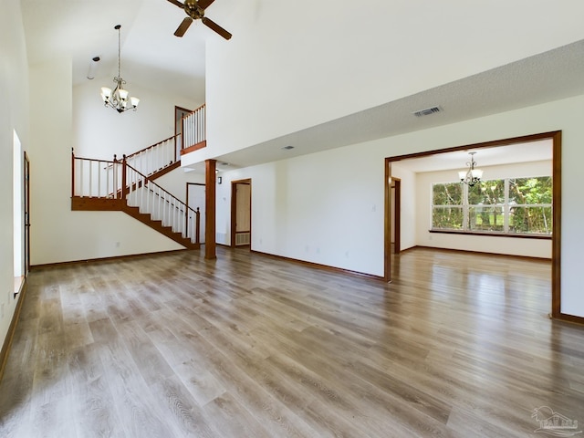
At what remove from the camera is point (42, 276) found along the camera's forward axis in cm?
458

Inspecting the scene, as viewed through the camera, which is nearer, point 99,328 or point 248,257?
point 99,328

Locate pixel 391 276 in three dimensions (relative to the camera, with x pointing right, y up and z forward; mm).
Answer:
(1865, -1064, 4711)

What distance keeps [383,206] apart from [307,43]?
279 centimetres

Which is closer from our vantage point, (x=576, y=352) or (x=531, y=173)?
(x=576, y=352)

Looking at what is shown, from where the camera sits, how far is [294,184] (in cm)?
591

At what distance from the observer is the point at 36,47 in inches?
175

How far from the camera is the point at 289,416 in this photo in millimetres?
1511

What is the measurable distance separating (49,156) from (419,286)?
7.59m

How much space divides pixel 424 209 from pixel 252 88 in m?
6.47

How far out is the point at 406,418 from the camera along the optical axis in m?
1.50

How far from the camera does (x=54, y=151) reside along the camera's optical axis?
529 centimetres

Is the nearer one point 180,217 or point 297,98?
point 297,98

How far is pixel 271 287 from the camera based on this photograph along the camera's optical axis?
13.1ft

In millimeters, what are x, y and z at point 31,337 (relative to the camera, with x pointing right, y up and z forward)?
(-2514, -1140, 2436)

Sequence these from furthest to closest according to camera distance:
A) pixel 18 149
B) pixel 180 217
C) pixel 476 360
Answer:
pixel 180 217
pixel 18 149
pixel 476 360

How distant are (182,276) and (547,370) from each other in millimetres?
4790

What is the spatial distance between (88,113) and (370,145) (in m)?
7.63

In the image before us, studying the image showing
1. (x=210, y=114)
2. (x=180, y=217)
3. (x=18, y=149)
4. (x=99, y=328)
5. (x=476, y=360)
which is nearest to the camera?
(x=476, y=360)

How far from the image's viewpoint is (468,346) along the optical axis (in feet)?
7.55

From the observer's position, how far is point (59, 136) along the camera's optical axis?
5.33 meters

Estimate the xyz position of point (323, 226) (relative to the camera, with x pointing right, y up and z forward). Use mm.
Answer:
(666, -164, 5344)

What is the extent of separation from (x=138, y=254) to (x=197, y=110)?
3.98 metres
